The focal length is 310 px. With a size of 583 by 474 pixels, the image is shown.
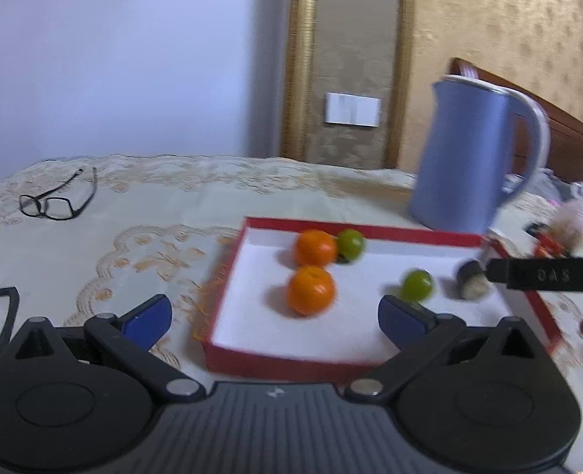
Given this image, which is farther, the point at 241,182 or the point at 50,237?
the point at 241,182

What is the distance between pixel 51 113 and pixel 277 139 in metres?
0.73

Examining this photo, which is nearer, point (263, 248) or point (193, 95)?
point (263, 248)

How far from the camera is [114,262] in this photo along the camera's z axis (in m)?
0.30

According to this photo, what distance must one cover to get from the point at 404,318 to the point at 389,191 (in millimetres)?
481

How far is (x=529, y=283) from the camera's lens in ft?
0.50

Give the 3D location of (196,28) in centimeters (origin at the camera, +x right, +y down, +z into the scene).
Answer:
(-26.5, -59.3, 72.0)

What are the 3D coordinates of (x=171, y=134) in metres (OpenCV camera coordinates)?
(-0.359, -0.306, 0.856)

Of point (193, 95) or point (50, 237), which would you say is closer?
point (50, 237)

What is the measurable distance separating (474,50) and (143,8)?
1.19 metres

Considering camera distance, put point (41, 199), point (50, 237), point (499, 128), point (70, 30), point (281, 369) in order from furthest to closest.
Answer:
point (70, 30) > point (41, 199) > point (499, 128) > point (50, 237) > point (281, 369)

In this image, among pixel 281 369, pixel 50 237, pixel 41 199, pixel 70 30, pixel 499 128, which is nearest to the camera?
pixel 281 369

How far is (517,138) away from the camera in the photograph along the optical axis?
1.05 metres

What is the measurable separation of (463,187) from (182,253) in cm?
38.0

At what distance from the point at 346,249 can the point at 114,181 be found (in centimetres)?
40.9

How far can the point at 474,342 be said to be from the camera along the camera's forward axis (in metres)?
0.08

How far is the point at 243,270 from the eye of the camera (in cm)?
31.3

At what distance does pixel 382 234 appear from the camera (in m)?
0.35

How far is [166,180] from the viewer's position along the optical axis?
50.4cm

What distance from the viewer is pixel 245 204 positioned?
0.45 m

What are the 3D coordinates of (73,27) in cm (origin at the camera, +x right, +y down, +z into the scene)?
(-63.8, -61.5, 59.9)

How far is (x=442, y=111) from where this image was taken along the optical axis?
395 mm

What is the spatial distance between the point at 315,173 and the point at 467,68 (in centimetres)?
82.9
